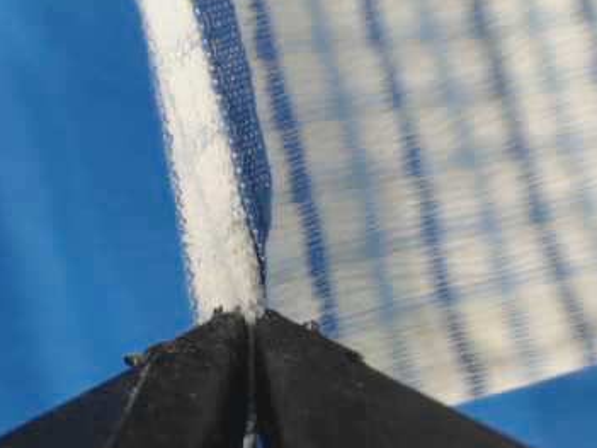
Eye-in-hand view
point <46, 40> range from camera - 252mm
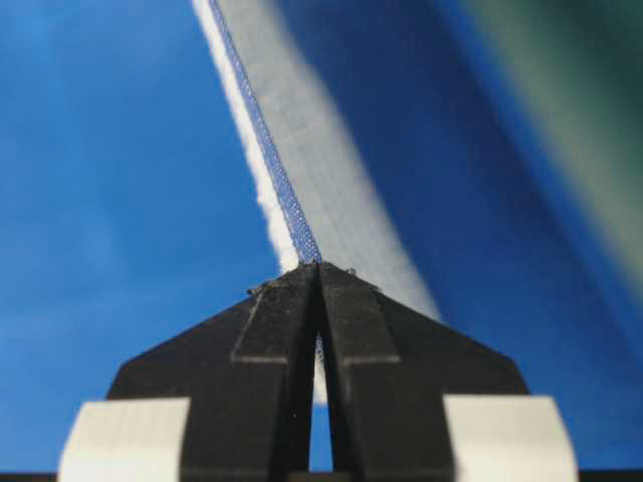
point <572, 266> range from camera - 436mm
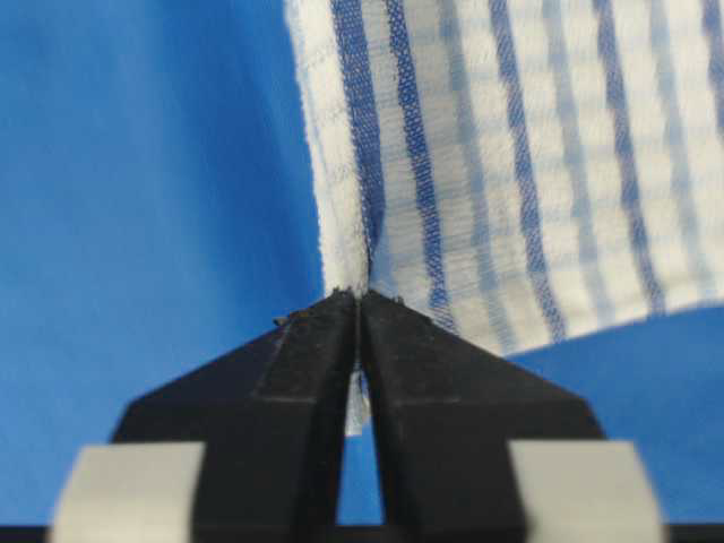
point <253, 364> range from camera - 103mm
